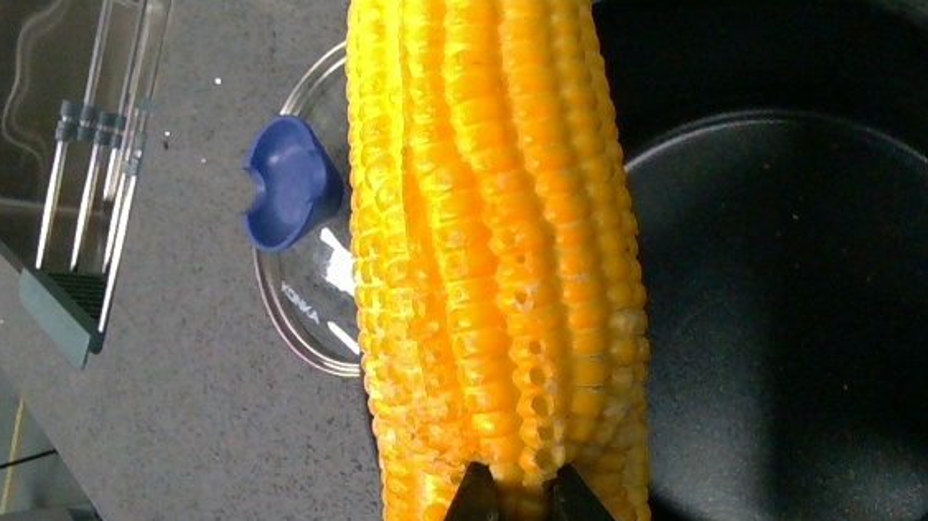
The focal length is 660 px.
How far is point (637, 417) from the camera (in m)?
0.103
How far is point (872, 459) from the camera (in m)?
0.187
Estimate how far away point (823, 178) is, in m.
0.195
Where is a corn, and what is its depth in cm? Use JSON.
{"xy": [501, 297], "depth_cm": 9.2}
